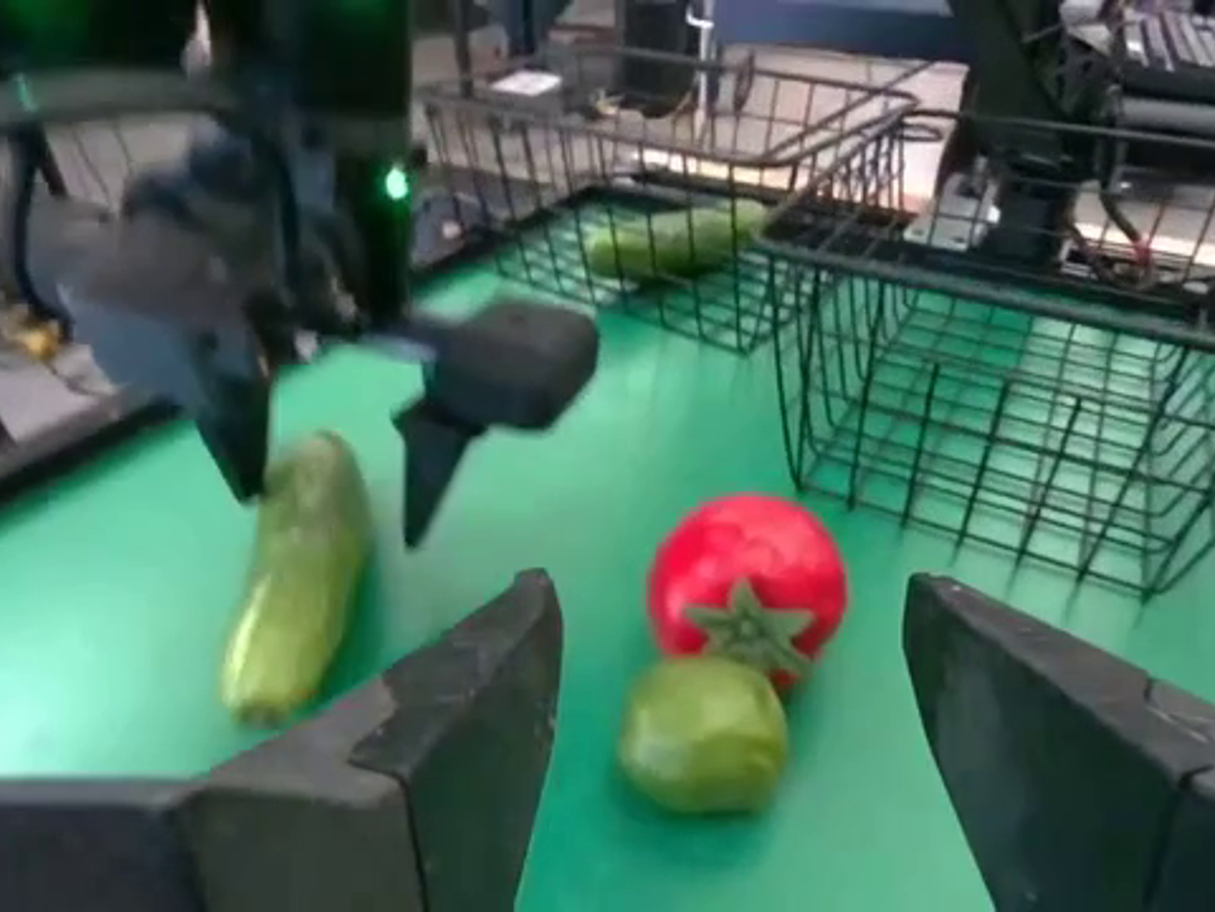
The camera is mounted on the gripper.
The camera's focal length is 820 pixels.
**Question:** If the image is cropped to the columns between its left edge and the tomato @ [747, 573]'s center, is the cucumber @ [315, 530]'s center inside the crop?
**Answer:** yes

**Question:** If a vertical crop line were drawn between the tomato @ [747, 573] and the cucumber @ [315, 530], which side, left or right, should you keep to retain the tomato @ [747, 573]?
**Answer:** right

